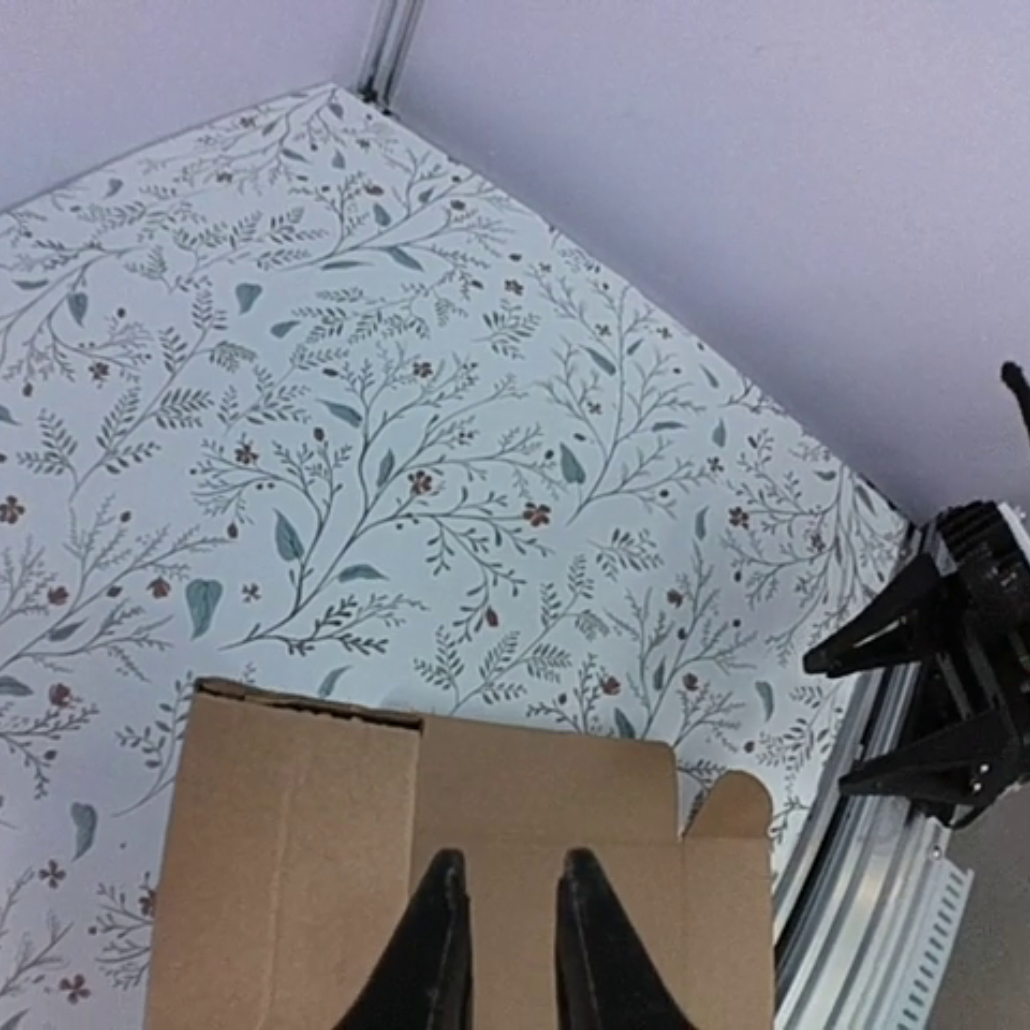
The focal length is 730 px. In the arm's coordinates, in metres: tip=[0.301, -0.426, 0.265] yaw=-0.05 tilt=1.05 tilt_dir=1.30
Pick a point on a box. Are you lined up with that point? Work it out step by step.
Box: at (312, 810)
Spot straight below the gripper: (392, 898)
Offset right in the image ~ -0.021 m
Offset up in the image ~ 0.021 m
Image right, in the arm's axes = (cos(yaw), sin(yaw)) = (cos(-0.05), sin(-0.05)) = (0.999, -0.050)
Image up, in the arm's axes = (-sin(yaw), cos(yaw)) = (0.050, 0.999)
Move = offset right * image right + offset up * image up = -0.021 * (0.999, -0.050) + 0.021 * (0.050, 0.999) = (-0.020, 0.022) m
New position = tip + move = (0.301, -0.426) + (-0.020, 0.022) = (0.281, -0.404) m
Length of the move = sqrt((-0.020)**2 + 0.022**2) = 0.030 m
Lined up (within 0.02 m)? 0.030 >= 0.02, so no
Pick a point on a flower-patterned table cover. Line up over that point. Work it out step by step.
Flower-patterned table cover: at (269, 406)
Spot straight below the gripper: (392, 898)
Offset right in the image ~ -0.063 m
Offset up in the image ~ 0.279 m
Image right, in the arm's axes = (cos(yaw), sin(yaw)) = (cos(-0.05), sin(-0.05)) = (0.999, -0.050)
Image up, in the arm's axes = (-sin(yaw), cos(yaw)) = (0.050, 0.999)
Move = offset right * image right + offset up * image up = -0.063 * (0.999, -0.050) + 0.279 * (0.050, 0.999) = (-0.049, 0.282) m
New position = tip + move = (0.301, -0.426) + (-0.049, 0.282) = (0.252, -0.144) m
Length of the move = sqrt((-0.049)**2 + 0.282**2) = 0.286 m
Already lined up (within 0.02 m)? 0.286 >= 0.02, so no
